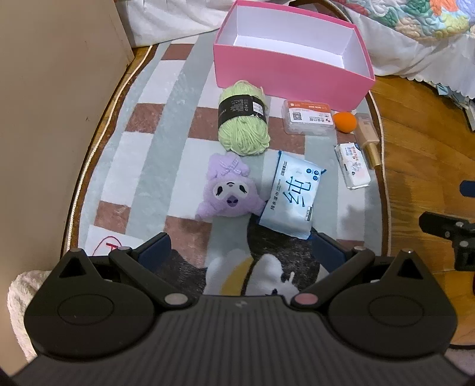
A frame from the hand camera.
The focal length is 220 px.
Q: Turn the picture a full 360 degrees. Is the gold-capped tube now to the right or left of the purple plush toy?
A: right
Q: Suppose the green yarn ball and the orange sponge swapped spots. In the image, which side of the orange sponge would the green yarn ball then be on: right or left?
A: right
Q: For someone standing in front of the camera and facing it, is the gold-capped tube to their left or right?
A: left
Q: In a horizontally flipped copy of this photo, which side would the small tissue pack @ (353, 165) be on compared with the purple plush toy, right or left?
A: left
Q: If a report wrongly lists one of the orange sponge or the green yarn ball as the larger, which one does it list?
A: the orange sponge
Q: Treating the picture as a map oriented with north at the top, which is further south: the purple plush toy or the orange sponge?
A: the purple plush toy
